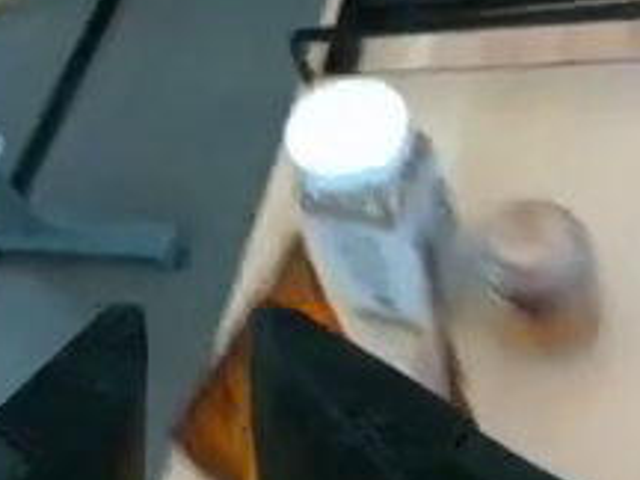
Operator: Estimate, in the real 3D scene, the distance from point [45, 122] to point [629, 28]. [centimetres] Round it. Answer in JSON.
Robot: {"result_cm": 174}
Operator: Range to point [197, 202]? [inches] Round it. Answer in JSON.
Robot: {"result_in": 73}
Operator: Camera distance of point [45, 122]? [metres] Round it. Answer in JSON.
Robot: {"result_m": 2.18}
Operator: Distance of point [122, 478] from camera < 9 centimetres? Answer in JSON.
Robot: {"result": true}
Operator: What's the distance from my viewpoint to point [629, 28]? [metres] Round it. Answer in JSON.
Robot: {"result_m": 0.66}
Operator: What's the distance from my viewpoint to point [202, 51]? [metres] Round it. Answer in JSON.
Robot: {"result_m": 2.14}
